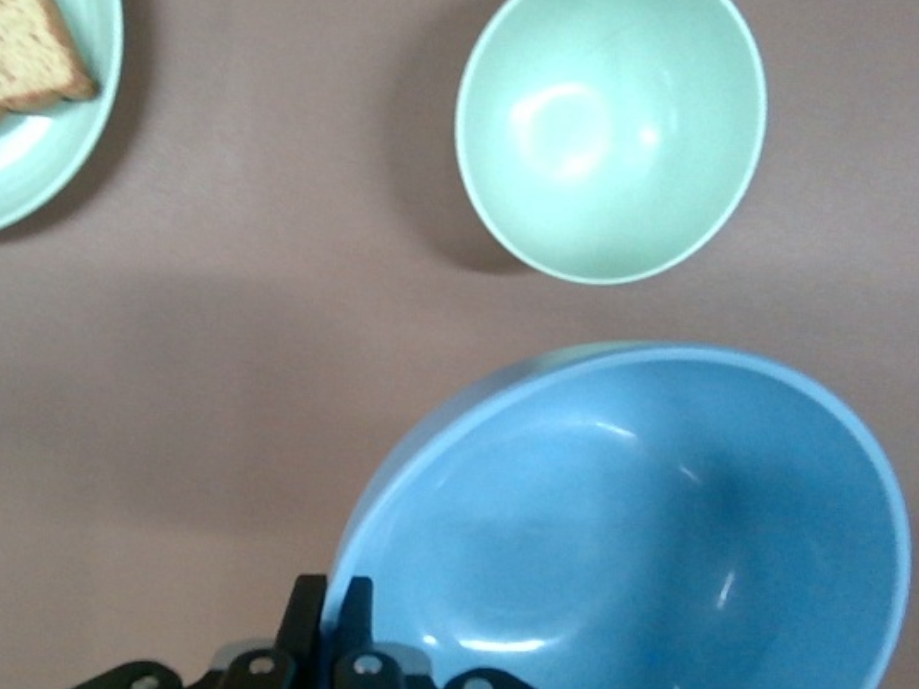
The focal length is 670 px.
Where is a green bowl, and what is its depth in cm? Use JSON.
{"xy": [611, 104], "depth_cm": 32.6}
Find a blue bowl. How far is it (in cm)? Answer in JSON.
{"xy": [656, 533], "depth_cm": 18.8}
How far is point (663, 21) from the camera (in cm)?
29.3
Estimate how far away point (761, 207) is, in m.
0.351
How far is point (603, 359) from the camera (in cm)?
12.3
